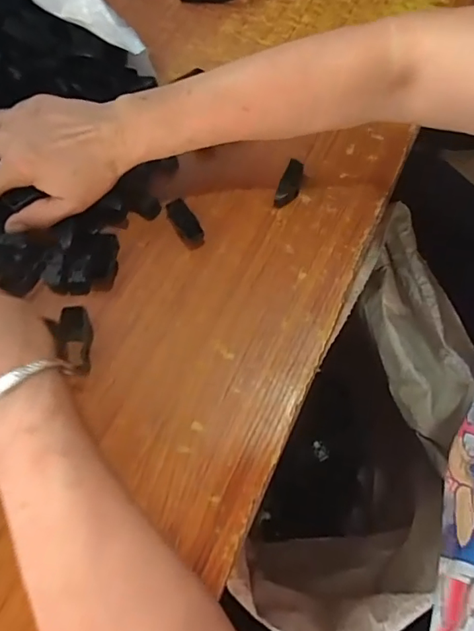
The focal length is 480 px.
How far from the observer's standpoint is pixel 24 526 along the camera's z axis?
0.306m

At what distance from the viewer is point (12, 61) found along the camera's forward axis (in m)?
0.442

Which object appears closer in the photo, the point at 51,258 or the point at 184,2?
the point at 51,258

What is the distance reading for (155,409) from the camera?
0.397 metres

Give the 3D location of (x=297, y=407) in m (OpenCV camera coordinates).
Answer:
(0.048, 0.064, 0.393)

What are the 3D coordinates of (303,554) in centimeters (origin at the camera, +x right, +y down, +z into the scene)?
(7.3, 23.9, 57.3)

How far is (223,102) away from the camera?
0.345m

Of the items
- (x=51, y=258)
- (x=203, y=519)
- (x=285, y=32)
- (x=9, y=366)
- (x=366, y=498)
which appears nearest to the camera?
(x=9, y=366)

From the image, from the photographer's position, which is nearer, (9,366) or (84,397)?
(9,366)

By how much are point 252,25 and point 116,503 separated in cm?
48.7

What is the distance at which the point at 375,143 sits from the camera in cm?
45.1

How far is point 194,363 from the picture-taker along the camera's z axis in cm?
40.4

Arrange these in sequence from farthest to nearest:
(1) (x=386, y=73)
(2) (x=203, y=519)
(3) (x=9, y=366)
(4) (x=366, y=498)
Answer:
(4) (x=366, y=498)
(2) (x=203, y=519)
(3) (x=9, y=366)
(1) (x=386, y=73)

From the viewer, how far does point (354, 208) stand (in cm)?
43.7

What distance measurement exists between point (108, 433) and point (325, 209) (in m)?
0.258

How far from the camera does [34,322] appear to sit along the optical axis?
0.371 metres

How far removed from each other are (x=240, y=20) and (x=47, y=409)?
17.97 inches

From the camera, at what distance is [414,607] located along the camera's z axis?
0.433m

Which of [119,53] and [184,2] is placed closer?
[119,53]

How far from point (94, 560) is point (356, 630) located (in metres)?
0.248

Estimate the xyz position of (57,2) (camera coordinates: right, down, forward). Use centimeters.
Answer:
(-15.5, -27.1, 38.1)

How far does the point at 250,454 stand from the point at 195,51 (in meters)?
0.419

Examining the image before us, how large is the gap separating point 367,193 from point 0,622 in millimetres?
414
